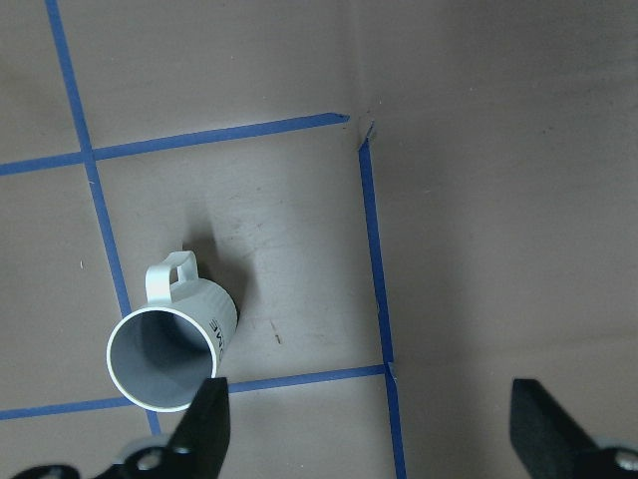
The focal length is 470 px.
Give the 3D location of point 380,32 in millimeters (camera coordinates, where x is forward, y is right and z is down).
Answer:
(382, 43, -169)

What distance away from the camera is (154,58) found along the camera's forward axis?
0.387 meters

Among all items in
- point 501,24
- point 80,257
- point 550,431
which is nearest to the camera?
point 550,431

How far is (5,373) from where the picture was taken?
0.455 meters

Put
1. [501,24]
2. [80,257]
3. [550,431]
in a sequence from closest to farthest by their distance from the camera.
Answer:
1. [550,431]
2. [501,24]
3. [80,257]

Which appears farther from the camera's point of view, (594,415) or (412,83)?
(594,415)

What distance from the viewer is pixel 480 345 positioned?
444mm

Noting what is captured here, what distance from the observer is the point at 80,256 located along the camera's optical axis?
1.401 ft

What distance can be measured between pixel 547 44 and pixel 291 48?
8.31 inches

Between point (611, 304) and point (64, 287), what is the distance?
20.12 inches

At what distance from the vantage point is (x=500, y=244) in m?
0.422

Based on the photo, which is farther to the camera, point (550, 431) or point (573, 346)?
point (573, 346)

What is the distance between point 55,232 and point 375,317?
30.3 cm

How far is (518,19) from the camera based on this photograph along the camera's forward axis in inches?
14.91

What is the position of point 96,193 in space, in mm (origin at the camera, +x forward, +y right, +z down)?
(413, -205, -41)

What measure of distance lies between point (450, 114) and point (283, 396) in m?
0.306

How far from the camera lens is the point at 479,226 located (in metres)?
0.418

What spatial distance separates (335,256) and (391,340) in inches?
3.86

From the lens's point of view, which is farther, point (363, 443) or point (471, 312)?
point (363, 443)

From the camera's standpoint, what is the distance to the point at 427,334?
0.442m

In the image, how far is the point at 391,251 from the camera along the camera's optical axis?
0.424m

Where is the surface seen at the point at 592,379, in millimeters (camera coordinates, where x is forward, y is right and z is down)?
(451, 257, 137)

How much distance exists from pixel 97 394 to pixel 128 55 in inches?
12.65
